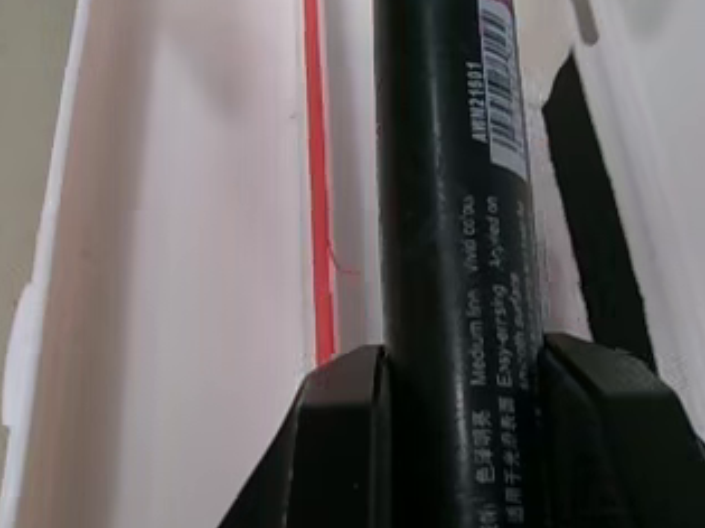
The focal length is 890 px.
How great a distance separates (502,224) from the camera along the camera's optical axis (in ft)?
0.319

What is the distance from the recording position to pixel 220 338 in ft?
0.454

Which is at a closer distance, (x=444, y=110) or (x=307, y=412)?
(x=307, y=412)

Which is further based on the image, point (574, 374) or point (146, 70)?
point (146, 70)

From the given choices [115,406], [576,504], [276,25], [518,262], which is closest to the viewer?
[576,504]

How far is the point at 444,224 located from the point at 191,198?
0.066 m

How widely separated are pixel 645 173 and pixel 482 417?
0.284 ft

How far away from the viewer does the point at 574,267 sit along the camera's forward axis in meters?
0.161

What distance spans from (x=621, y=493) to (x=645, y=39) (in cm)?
11.9

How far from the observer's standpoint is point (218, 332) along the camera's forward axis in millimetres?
139

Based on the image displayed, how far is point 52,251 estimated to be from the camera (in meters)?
0.131

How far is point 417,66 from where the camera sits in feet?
0.354

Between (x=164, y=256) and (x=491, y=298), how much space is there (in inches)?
2.72

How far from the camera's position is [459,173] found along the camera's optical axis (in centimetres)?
10.0

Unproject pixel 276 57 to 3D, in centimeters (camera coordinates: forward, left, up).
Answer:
(17.2, 1.4, 3.9)

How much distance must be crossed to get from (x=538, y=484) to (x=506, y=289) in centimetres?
2.1

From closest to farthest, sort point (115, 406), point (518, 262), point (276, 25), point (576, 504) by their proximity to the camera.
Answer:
point (576, 504), point (518, 262), point (115, 406), point (276, 25)

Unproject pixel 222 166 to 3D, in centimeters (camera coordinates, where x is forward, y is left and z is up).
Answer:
(15.5, 2.2, 1.7)

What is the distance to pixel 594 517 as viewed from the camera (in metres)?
0.069

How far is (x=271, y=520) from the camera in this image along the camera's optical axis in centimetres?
6.5

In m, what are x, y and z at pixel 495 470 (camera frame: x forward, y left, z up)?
(0.081, -0.013, -0.019)

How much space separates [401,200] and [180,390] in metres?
0.052
